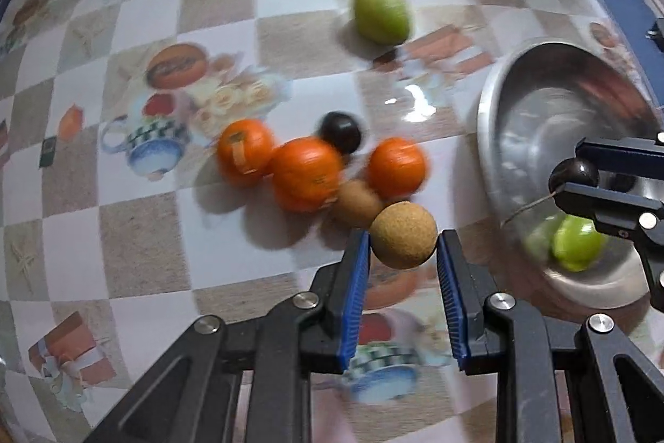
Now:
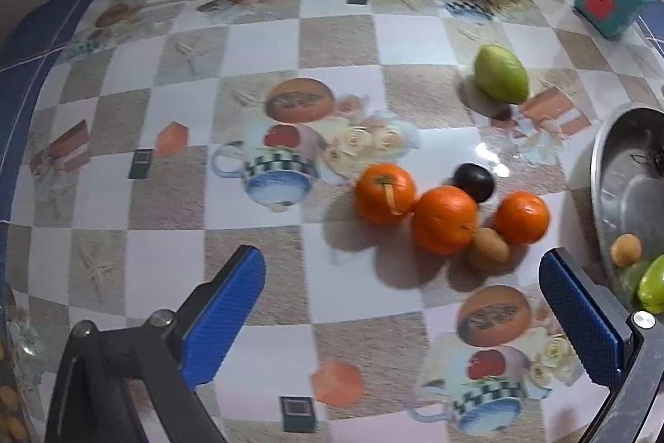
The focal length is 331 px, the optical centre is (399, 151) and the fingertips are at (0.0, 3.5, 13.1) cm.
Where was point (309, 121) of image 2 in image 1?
[184, 86]
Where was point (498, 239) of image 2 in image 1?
[365, 192]
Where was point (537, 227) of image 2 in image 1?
[409, 177]
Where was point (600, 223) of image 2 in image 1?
[496, 171]
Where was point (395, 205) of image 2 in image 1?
[246, 163]
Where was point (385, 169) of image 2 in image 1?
[242, 126]
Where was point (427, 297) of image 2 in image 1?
[299, 258]
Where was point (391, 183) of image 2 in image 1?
[243, 139]
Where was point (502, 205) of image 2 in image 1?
[373, 155]
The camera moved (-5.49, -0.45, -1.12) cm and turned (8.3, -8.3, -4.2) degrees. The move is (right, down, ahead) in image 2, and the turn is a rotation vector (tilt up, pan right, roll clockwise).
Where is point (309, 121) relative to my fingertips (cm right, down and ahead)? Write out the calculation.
Same point in image 1: (184, 86)
Lens distortion: too large to triangulate
Depth ≈ 23.1 cm
Right of the camera = (x − centre x) × depth ÷ focal length = (309 − 399) × 23.1 ÷ 331 = -6.3 cm
Down from the camera = (y − centre y) × depth ÷ focal length = (121 − 151) × 23.1 ÷ 331 = -2.1 cm
From the fingertips = (right, down, depth) − fingertips = (-6.3, -2.1, 23.1) − (0.0, 3.5, 13.1) = (-6.3, -5.6, 10.0) cm
Is that point where the fingertips would close? no
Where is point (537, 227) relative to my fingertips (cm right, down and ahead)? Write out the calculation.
Same point in image 1: (409, 177)
Lens distortion: too large to triangulate
Depth ≈ 18.9 cm
Right of the camera ≈ 8.6 cm
Down from the camera ≈ 4.7 cm
From the fingertips = (right, down, depth) − fingertips = (8.6, 4.7, 18.9) − (0.0, 3.5, 13.1) = (8.6, 1.2, 5.8) cm
Is that point where the fingertips would close? no
